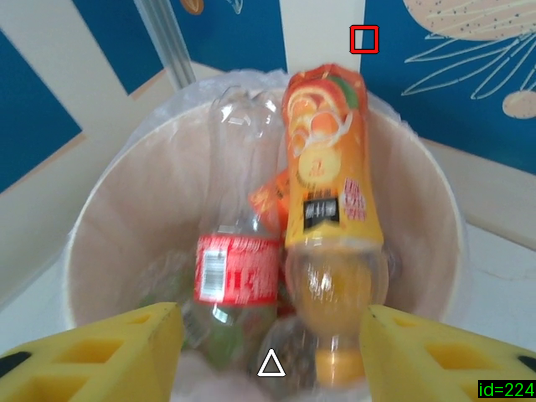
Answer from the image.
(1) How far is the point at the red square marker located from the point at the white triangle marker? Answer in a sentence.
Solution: I'd say 38.1 cm.
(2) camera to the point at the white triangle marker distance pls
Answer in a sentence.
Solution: I'd say 20.7 cm.
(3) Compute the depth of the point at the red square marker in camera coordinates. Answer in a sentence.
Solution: Its depth is about 40.6 cm.
